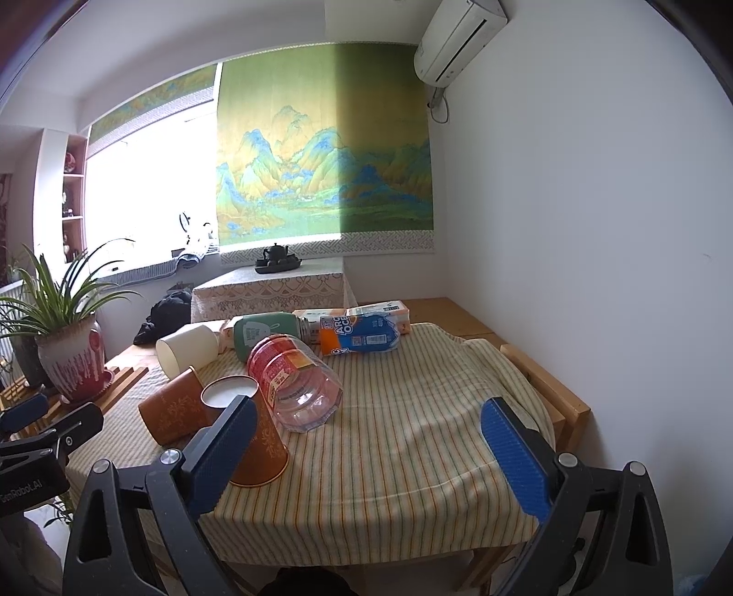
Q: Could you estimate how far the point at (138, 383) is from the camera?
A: 35.8 centimeters.
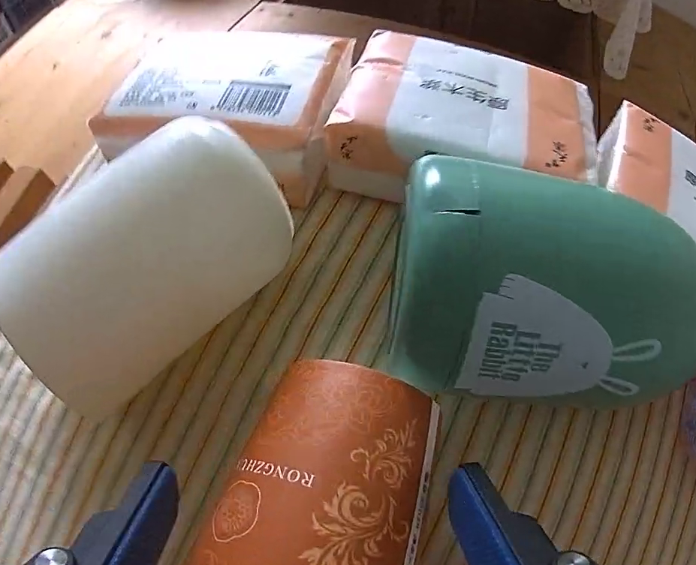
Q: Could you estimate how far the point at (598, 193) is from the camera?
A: 12.5 centimeters.
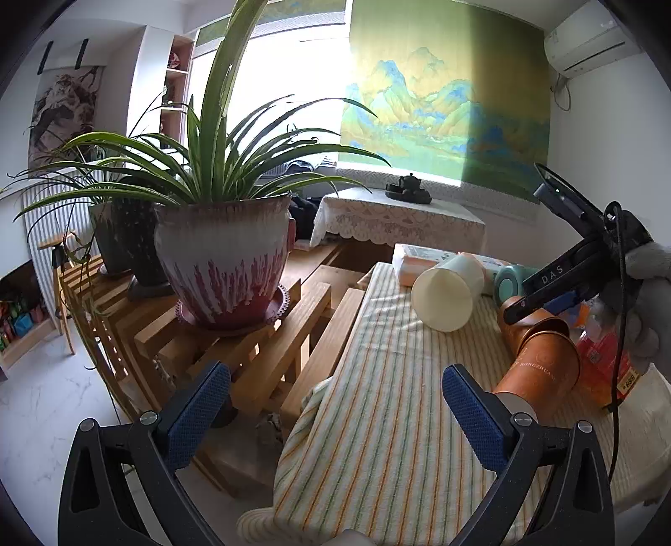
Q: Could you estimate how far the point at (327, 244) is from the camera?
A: 144.7 centimeters.
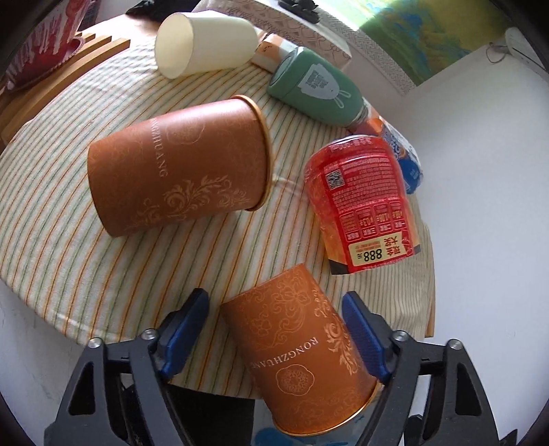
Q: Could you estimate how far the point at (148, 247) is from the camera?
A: 11.1 centimeters.
